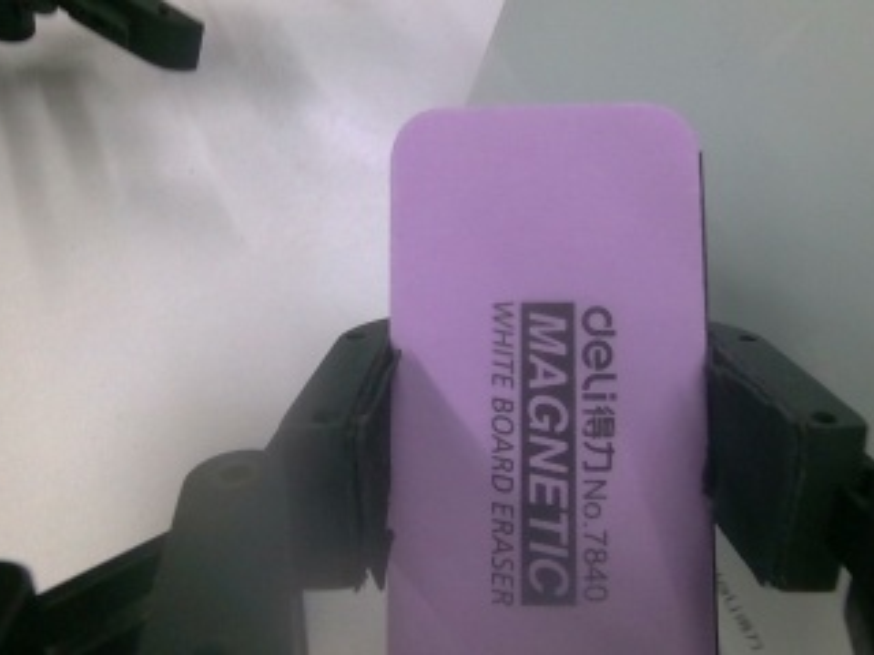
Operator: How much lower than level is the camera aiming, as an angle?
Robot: 58°.
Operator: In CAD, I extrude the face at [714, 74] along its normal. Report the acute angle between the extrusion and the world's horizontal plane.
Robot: 24°.
